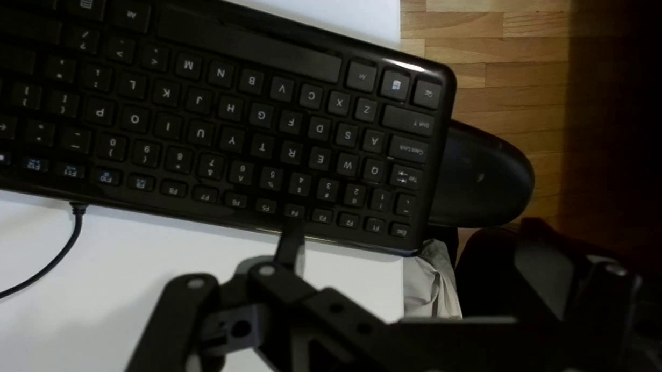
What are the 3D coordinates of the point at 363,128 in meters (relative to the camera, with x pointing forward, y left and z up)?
(0.264, -0.022, 0.038)

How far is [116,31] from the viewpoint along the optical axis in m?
0.231

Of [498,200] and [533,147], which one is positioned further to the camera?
[533,147]

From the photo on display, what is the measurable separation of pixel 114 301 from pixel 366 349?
0.246 metres

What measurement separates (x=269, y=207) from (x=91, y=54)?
0.443 feet

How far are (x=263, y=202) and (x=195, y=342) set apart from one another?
0.168 meters

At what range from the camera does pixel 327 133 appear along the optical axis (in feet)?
0.844

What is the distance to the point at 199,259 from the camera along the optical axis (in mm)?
273

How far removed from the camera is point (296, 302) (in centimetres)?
9.4

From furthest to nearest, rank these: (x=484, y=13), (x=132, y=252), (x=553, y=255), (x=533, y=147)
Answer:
(x=533, y=147) > (x=484, y=13) > (x=132, y=252) > (x=553, y=255)

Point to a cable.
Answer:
[78,226]

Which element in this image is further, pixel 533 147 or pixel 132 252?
pixel 533 147

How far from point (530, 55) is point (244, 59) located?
1.056 metres

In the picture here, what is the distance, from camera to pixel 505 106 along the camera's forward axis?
3.547 feet

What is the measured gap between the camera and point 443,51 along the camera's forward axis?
1.027 meters

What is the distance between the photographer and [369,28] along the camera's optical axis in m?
0.272

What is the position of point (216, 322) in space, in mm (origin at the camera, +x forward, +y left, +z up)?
(106, 31, -37)

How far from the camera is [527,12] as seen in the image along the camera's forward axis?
1049mm
